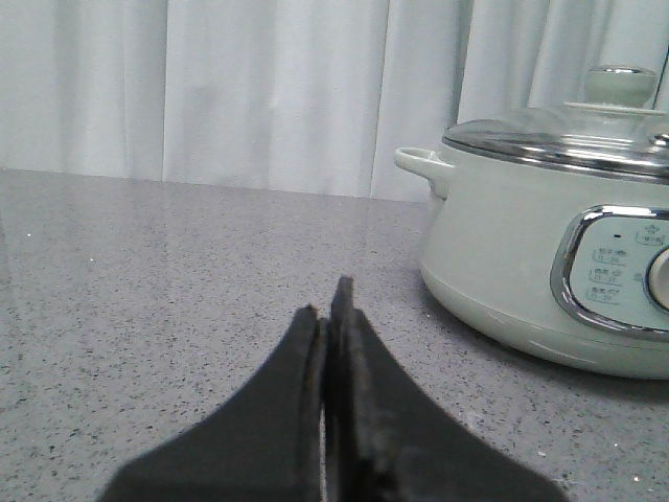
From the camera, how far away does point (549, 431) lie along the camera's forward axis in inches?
10.80

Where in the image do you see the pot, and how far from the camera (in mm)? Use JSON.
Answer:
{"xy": [522, 261], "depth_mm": 317}

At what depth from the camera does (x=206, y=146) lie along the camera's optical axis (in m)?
0.76

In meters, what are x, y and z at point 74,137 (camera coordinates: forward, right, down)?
(0.757, -0.382, -0.132)

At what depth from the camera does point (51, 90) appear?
73.3 cm

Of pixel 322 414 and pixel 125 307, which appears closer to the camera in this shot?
pixel 322 414

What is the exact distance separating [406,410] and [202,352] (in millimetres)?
267

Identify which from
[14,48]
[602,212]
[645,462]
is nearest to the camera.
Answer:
[645,462]

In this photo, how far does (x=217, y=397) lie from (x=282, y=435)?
22.8cm

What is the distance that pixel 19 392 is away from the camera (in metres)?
0.27

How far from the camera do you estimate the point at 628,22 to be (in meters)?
0.72

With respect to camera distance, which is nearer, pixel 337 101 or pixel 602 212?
pixel 602 212

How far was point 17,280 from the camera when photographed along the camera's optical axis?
15.69 inches

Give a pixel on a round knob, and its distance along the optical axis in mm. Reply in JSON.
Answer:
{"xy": [620, 86], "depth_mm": 359}

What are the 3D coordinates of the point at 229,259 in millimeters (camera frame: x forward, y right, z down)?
(483, -100, 30)

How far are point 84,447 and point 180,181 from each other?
0.58 meters

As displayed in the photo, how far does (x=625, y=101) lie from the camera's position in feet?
1.19

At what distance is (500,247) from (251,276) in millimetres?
216

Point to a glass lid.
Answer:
[570,142]

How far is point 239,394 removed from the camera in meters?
0.08
